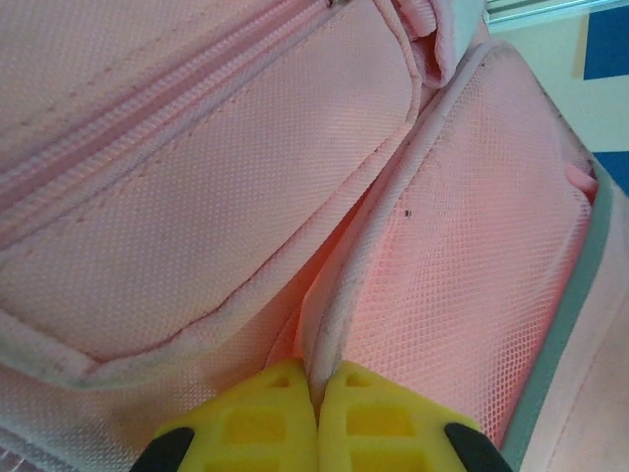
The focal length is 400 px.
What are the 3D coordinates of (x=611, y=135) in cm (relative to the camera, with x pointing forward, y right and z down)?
(59.1, 44.9, -15.2)

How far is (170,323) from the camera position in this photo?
0.247ft

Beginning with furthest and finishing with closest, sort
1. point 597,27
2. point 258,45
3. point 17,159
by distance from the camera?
1. point 597,27
2. point 258,45
3. point 17,159

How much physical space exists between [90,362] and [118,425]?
0.02 meters

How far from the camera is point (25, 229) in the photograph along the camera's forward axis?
0.06 m

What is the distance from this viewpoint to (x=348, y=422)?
67mm

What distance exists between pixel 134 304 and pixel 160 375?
0.01 m

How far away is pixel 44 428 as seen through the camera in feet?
0.23

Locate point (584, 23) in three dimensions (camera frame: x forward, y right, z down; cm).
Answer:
(60.0, 41.4, -32.6)

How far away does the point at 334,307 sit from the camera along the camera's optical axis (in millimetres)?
87

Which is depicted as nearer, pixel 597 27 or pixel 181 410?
pixel 181 410

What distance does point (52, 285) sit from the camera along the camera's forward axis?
0.212 feet

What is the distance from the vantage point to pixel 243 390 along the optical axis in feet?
0.25

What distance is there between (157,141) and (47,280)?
31 millimetres

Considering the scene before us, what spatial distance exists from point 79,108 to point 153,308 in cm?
3.8

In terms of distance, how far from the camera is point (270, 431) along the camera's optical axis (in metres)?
0.06

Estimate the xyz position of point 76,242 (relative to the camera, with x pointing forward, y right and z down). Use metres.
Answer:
(0.067, -0.040, 0.001)

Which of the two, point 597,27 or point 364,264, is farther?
point 597,27

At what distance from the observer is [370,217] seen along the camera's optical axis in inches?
3.95

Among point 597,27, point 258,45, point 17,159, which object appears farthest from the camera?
point 597,27

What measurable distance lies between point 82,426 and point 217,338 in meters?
0.03

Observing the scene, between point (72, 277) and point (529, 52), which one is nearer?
point (72, 277)
